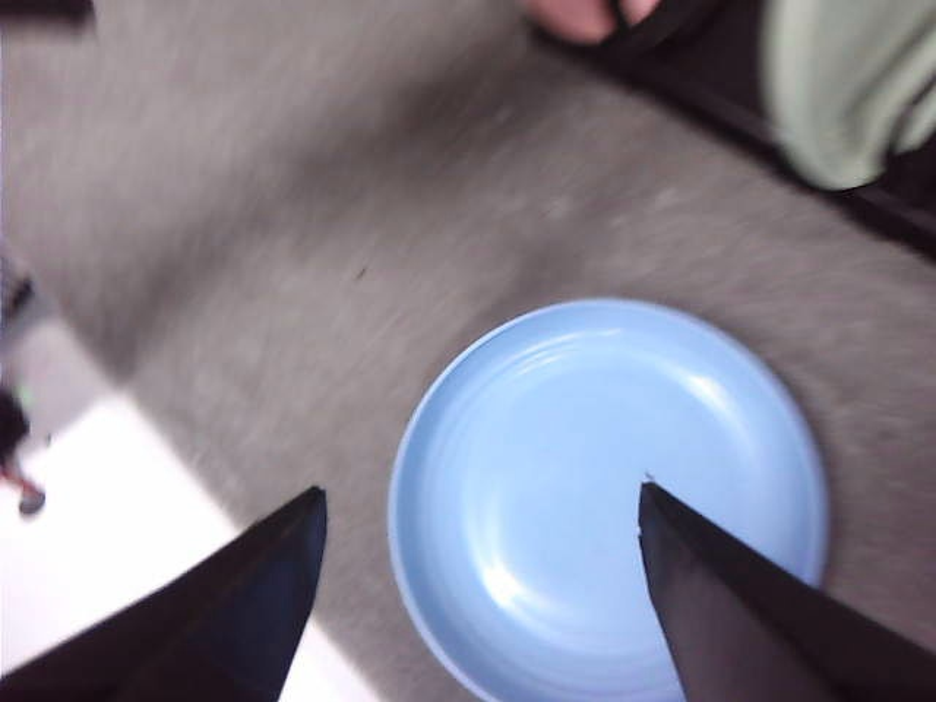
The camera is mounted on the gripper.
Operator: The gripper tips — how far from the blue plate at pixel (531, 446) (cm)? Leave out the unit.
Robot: 22.1
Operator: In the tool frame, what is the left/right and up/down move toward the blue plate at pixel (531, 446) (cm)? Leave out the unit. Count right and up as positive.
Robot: (2.6, -9.9)
